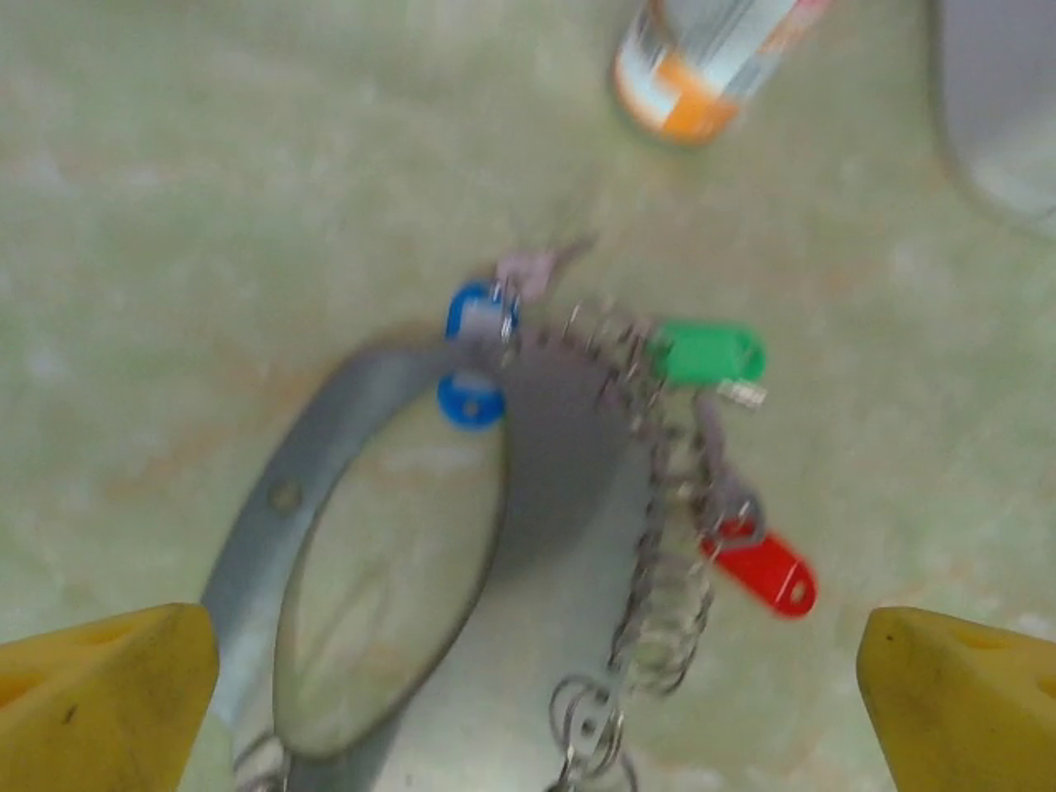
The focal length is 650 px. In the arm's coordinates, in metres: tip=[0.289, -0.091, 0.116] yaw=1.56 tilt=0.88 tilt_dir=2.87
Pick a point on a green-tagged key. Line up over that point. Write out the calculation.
Green-tagged key: at (695, 353)
Where the gripper would land: (431, 606)
Gap right in the picture ≈ 0.086 m
Gap up in the picture ≈ 0.086 m
Picture right, in the arm's axes = (cos(yaw), sin(yaw)) = (cos(1.56), sin(1.56)) = (0.011, 1.000)
Picture up, in the arm's axes = (-sin(yaw), cos(yaw)) = (-1.000, 0.011)
Move = gap right × picture right + gap up × picture up = 0.086 × (0.011, 1.000) + 0.086 × (-1.000, 0.011) = (-0.085, 0.087) m
Target = tip + move = (0.289, -0.091) + (-0.085, 0.087) = (0.204, -0.004) m
Length of the move = √((-0.085)² + 0.087²) = 0.122 m
Lined up to begin with (within 0.02 m)? 0.122 ≥ 0.02, so no
